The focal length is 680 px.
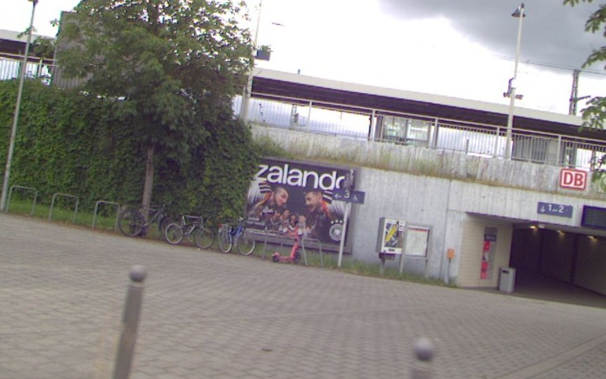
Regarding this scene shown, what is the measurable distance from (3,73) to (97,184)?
4.90 m

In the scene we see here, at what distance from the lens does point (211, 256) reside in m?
16.9

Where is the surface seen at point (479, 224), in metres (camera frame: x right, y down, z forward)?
(6.33, 1.20, 24.24)

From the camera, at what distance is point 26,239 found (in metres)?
12.5

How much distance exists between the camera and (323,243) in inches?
917

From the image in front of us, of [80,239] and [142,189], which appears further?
[142,189]

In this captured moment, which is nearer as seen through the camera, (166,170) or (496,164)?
(166,170)

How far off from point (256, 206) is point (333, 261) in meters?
3.46

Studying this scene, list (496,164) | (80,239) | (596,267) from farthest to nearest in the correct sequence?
(596,267) → (496,164) → (80,239)

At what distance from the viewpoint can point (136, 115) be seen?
1882cm

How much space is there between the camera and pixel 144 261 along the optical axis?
12.4m

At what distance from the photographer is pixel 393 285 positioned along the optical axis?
1727cm

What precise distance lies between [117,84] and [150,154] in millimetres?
3158

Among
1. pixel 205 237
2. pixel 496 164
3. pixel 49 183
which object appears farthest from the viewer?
pixel 496 164

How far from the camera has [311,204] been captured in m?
23.3

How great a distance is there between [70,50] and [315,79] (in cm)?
1781

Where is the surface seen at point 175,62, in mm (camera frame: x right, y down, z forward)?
(-3503, -3367, 18582)

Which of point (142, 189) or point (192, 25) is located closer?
point (192, 25)

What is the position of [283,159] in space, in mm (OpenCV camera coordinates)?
(-668, -1005, 23279)

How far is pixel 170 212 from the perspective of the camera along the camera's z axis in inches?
901

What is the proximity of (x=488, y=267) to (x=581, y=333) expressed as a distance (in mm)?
12458

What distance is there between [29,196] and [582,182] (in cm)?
1975

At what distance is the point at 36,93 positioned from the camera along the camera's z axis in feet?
75.1
